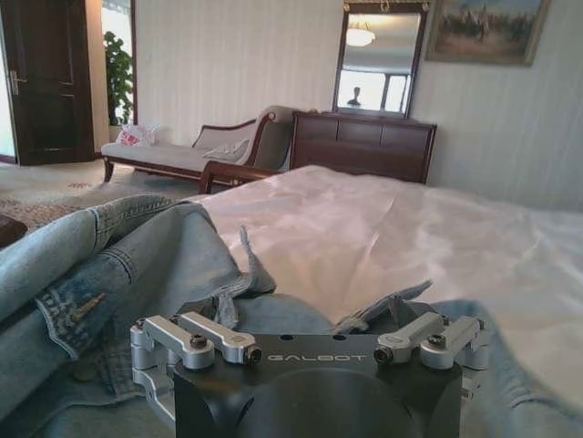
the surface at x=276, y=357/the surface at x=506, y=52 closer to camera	the surface at x=276, y=357
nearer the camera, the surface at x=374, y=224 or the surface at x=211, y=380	the surface at x=211, y=380
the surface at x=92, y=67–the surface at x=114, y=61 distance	0.7 m
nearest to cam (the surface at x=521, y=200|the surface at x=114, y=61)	the surface at x=521, y=200
